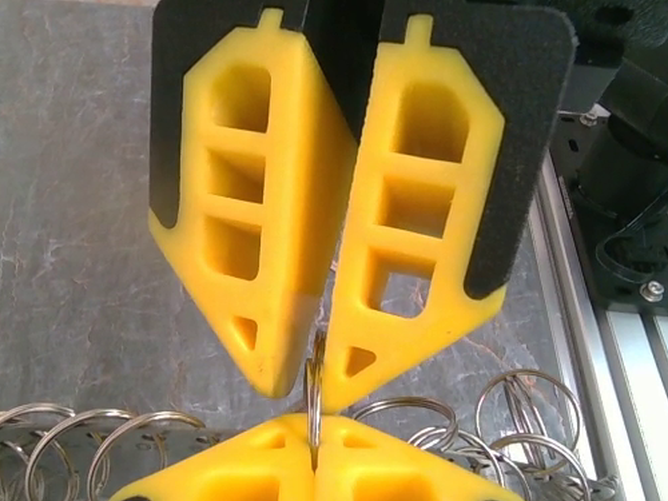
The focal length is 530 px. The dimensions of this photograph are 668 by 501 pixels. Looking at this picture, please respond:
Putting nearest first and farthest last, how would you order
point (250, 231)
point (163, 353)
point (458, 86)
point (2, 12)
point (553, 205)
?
point (458, 86) < point (250, 231) < point (163, 353) < point (553, 205) < point (2, 12)

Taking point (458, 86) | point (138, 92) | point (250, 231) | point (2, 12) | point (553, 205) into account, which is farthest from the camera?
point (2, 12)

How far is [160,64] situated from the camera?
0.09m

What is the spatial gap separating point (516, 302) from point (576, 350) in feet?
0.15

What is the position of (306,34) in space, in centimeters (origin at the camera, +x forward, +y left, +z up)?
(7.9, 0.4, 3.3)

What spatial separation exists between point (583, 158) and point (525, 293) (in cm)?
15.0

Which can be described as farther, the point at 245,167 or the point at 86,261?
the point at 86,261

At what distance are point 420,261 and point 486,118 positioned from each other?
2.3 cm

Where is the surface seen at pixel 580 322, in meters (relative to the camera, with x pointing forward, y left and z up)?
(0.340, -0.156, -0.046)

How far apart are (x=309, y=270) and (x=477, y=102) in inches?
1.75

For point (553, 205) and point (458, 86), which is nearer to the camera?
point (458, 86)

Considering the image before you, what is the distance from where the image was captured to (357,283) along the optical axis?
3.25 inches

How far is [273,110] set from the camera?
0.08 metres

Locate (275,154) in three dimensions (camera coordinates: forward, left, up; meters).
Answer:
(0.083, 0.009, 0.015)

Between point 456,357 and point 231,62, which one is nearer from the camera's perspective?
point 231,62

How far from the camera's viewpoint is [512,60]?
0.07m

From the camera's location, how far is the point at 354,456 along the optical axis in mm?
75

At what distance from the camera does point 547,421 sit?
0.977ft

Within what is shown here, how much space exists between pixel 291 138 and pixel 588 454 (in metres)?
0.28

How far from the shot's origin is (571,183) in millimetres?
407

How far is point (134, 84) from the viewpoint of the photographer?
481mm

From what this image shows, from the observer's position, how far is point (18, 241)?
357 mm

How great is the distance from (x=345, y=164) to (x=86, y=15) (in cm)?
57.4
